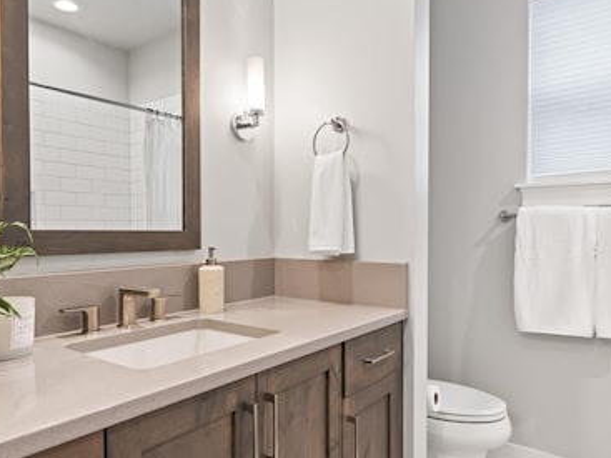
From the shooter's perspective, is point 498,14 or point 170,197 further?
point 498,14

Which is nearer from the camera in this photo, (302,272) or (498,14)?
(302,272)

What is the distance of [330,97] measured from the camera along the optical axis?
185cm

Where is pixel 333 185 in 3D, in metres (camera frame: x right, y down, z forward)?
(0.10, -0.16, 1.74)

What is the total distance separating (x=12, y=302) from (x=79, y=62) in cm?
69

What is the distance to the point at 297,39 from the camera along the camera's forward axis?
76.4 inches

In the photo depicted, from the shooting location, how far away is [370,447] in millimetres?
1484

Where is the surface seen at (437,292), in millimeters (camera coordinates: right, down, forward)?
(687, 334, 2581)

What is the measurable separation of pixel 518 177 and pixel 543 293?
0.55 m

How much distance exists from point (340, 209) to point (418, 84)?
1.68 feet

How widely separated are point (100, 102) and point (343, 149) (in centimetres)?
87

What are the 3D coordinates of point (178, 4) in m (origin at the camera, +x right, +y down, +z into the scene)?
(-0.43, -0.77, 1.60)

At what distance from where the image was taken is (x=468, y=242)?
248 centimetres

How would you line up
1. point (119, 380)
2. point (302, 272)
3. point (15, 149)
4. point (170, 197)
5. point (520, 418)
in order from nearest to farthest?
point (119, 380), point (15, 149), point (170, 197), point (302, 272), point (520, 418)

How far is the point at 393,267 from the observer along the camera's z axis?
1.69 meters

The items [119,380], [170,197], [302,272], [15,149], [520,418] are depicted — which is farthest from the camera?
[520,418]

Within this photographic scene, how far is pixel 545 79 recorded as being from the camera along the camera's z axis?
2.30 meters

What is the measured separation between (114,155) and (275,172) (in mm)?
744

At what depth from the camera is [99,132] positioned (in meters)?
1.35

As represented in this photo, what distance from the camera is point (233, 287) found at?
178 centimetres

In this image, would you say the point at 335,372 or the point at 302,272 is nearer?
the point at 335,372

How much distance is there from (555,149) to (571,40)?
0.49 metres

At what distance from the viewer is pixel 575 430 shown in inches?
87.4
